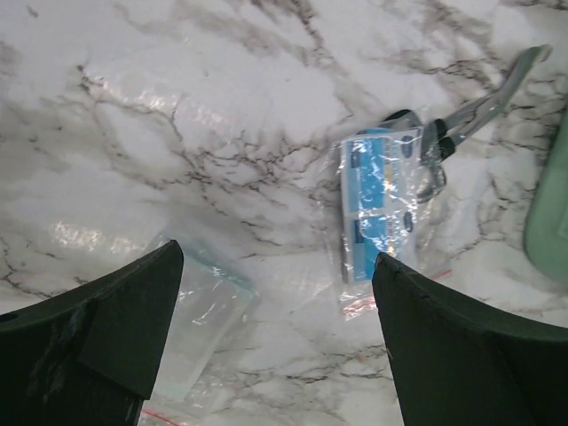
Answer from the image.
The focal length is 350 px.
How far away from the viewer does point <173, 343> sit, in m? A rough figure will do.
0.21 meters or so.
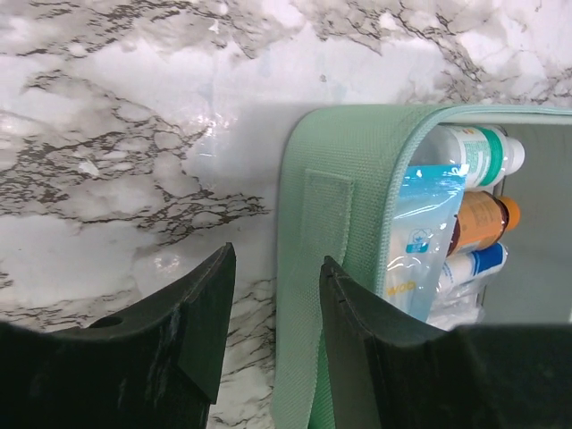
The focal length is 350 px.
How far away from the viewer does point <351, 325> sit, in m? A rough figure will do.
0.08 meters or so.
